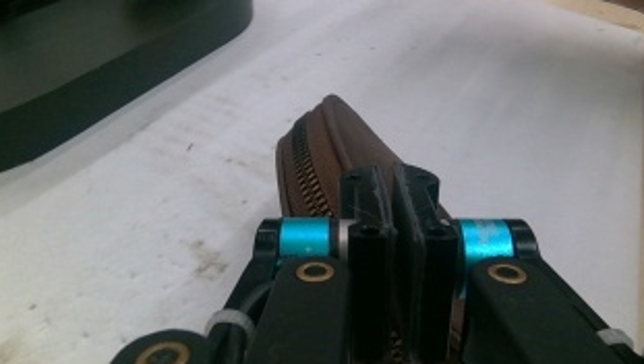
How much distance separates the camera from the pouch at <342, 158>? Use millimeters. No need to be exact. 151 millimeters
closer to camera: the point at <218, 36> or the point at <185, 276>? The point at <185, 276>
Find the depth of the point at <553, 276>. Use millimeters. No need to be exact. 77 millimeters
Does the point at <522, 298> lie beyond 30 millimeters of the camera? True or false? True
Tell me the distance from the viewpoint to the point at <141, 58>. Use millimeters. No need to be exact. 264 millimeters
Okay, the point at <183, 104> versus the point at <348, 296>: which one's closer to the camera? The point at <348, 296>
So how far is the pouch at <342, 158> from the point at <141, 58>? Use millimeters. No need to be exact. 169 millimeters
